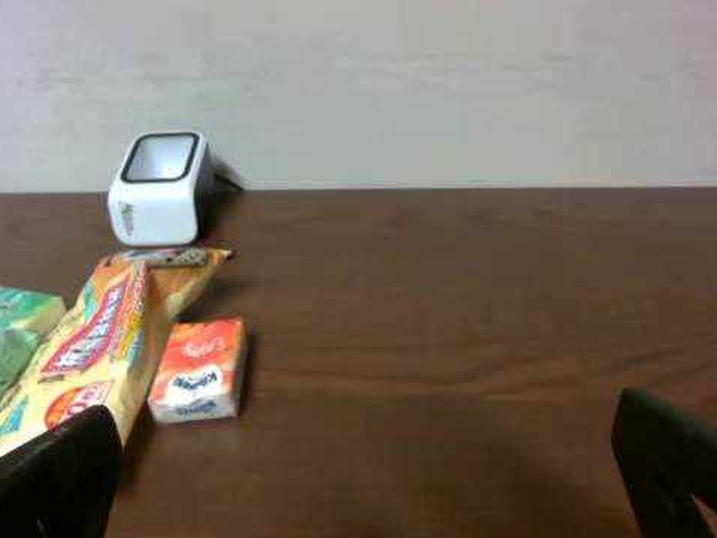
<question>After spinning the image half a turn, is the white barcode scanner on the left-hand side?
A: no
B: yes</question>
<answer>A</answer>
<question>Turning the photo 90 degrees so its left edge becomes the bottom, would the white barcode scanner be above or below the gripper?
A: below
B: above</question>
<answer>A</answer>
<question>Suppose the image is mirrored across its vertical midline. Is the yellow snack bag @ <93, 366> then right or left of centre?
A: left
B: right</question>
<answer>B</answer>
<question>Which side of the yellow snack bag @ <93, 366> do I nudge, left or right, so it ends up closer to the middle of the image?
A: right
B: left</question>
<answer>B</answer>
